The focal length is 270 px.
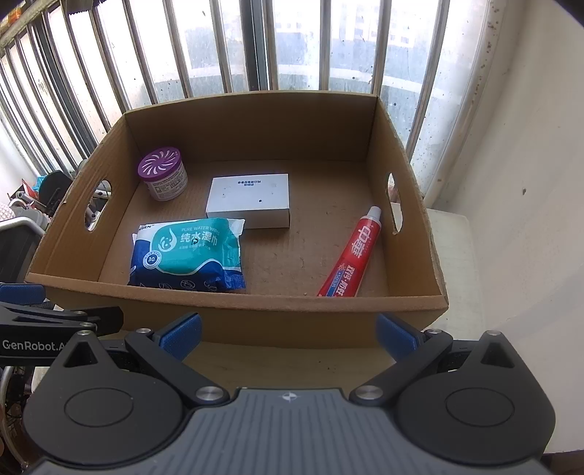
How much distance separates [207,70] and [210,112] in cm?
30.1

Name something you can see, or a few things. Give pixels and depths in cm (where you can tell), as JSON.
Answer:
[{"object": "white wall", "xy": [529, 164]}, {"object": "purple-lidded jar", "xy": [163, 178], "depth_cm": 31.9}, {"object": "white box", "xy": [250, 199], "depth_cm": 29.5}, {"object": "red toothpaste tube", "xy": [354, 256], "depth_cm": 26.7}, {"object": "open cardboard box", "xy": [234, 318], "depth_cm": 17.6}]

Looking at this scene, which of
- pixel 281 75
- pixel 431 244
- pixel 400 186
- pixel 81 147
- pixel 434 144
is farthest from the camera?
pixel 81 147

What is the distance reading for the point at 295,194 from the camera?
1.132 ft

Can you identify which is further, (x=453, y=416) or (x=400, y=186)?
(x=400, y=186)

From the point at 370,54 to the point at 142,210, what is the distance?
49.0cm

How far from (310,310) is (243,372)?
125 millimetres

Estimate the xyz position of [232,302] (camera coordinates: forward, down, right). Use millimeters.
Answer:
(158, 31, -33)

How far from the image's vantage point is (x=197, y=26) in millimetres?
401

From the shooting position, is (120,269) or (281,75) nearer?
(120,269)

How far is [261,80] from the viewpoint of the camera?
20.75 inches

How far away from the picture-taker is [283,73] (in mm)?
486

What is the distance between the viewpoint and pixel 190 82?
1.709 ft

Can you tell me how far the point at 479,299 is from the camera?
0.869 ft

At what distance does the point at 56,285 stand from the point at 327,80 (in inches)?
20.42

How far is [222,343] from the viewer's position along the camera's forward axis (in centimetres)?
24.8

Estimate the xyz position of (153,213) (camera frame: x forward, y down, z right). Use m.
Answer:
(0.344, -0.052, -0.189)

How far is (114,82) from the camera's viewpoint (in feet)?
1.69
